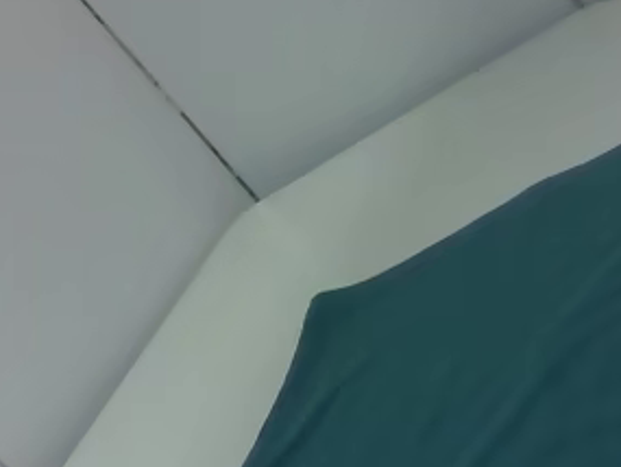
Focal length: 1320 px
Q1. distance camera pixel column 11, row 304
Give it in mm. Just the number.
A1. 1059

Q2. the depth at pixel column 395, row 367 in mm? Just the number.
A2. 712

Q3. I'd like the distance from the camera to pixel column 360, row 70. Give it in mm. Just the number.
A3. 1127

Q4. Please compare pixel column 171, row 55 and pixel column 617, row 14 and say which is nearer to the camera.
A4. pixel column 617, row 14

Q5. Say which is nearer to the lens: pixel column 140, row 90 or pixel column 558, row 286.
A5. pixel column 558, row 286

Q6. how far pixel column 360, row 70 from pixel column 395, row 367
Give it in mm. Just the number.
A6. 465

